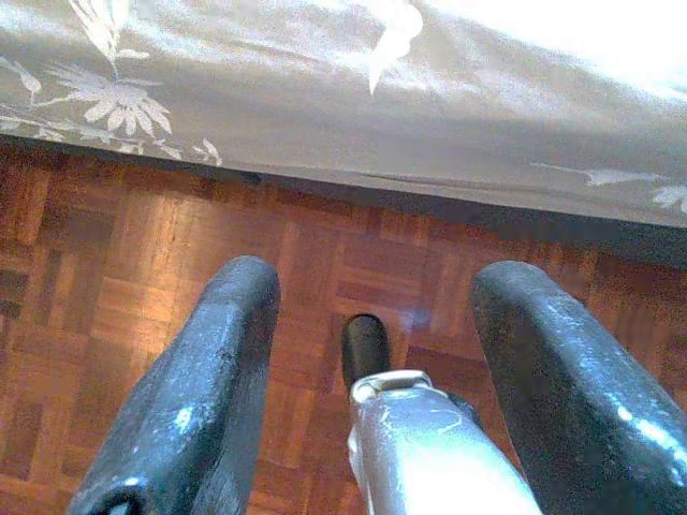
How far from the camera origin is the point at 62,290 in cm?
71.1

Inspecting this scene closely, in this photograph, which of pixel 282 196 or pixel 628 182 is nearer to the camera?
pixel 628 182

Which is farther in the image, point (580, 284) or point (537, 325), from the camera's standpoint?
point (580, 284)

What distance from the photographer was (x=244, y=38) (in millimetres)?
273

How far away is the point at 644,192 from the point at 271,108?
0.938 feet

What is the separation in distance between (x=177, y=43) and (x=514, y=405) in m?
0.300

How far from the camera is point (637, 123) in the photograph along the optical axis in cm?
25.5

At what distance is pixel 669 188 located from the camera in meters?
0.310

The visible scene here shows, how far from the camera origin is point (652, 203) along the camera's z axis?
0.337 metres

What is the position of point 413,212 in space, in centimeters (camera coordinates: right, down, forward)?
(10.2, -7.1, 66.6)

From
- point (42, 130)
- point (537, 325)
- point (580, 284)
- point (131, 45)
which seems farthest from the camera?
point (580, 284)

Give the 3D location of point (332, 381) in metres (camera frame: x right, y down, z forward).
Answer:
(-0.025, 0.192, 0.677)

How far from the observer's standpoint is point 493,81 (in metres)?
0.259

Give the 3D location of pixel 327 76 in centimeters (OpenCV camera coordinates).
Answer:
(-1.3, -11.9, 28.0)

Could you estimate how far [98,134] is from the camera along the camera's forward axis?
419 mm

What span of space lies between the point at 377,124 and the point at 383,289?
40.2 centimetres

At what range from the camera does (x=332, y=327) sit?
681 millimetres

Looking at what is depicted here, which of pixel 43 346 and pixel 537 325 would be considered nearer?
pixel 537 325

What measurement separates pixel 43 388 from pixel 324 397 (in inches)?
18.62

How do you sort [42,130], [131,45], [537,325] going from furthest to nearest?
1. [42,130]
2. [131,45]
3. [537,325]

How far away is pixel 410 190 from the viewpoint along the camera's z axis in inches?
15.47

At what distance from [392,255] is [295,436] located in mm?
322

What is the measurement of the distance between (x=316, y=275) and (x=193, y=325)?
0.617 meters
